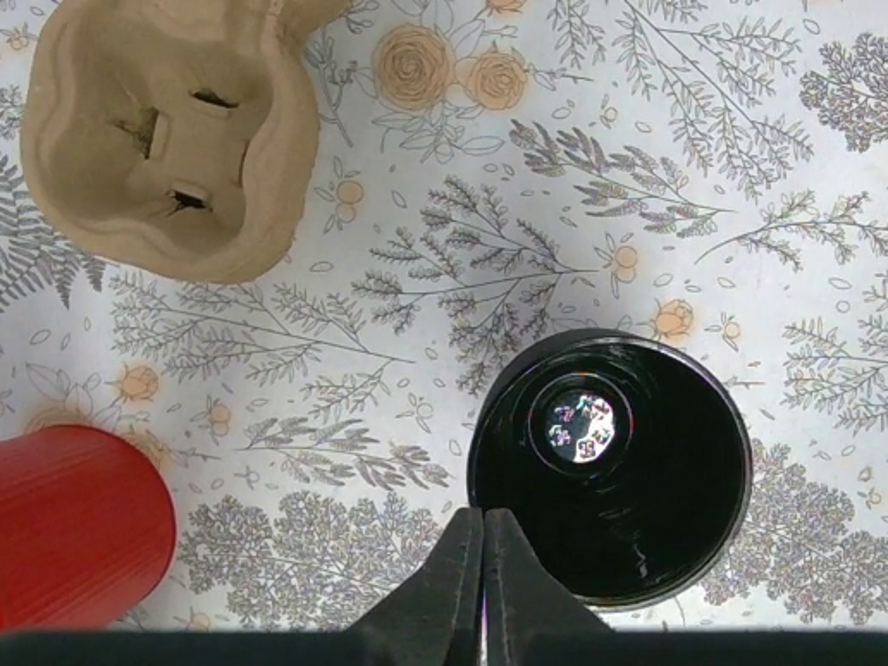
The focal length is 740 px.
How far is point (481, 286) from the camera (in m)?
0.367
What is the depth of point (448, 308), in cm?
36.9
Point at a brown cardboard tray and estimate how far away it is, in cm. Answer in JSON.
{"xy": [171, 129], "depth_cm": 32.4}
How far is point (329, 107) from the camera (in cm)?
35.5
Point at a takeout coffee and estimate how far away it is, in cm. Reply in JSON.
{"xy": [610, 465], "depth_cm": 31.0}
